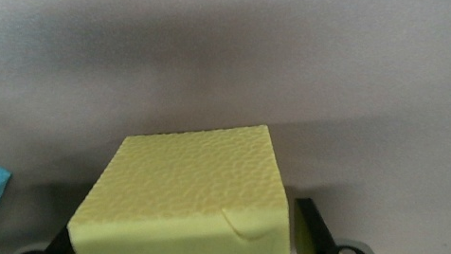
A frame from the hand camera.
What is the separation between the fingertips and the yellow block located at [185, 226] (centimetres)?
7
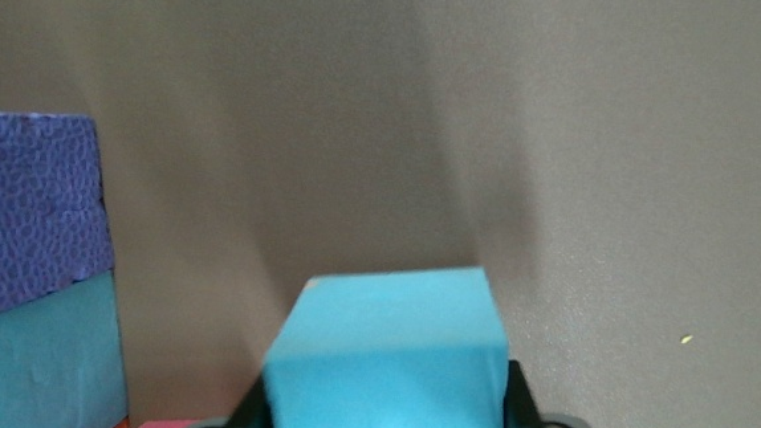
What is the separation between the fingertips and the light blue block located at [387, 383] (centimetres)?
3
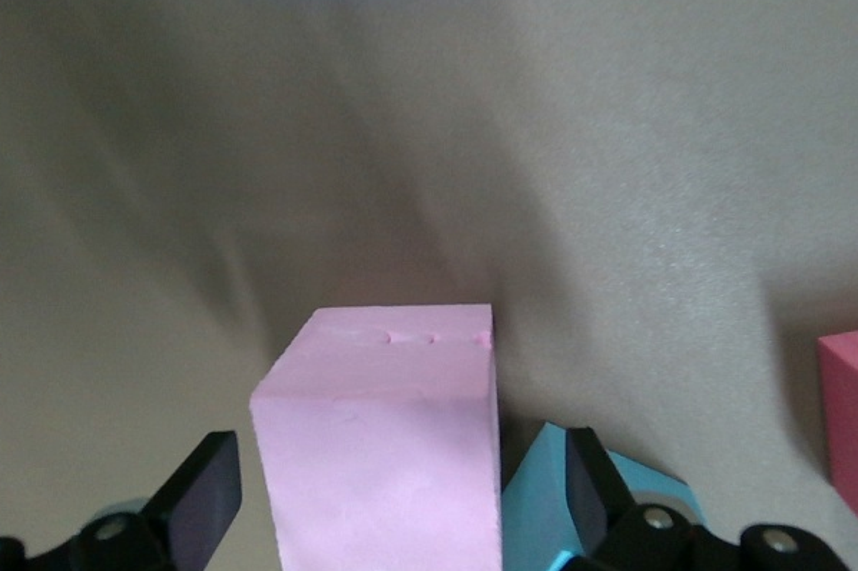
What is the separation between the fingertips and the pink block located at [383, 440] (centimetres)?
3
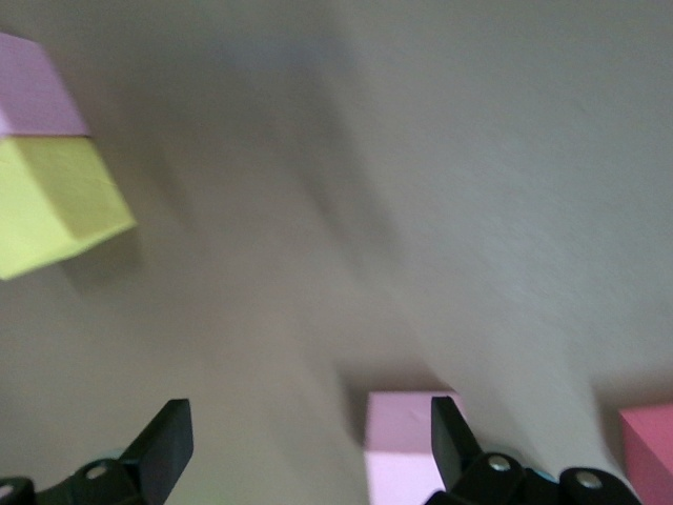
What is the separation between the fingertips and the loose pink cube located at [404, 441] (centimetres)?
11
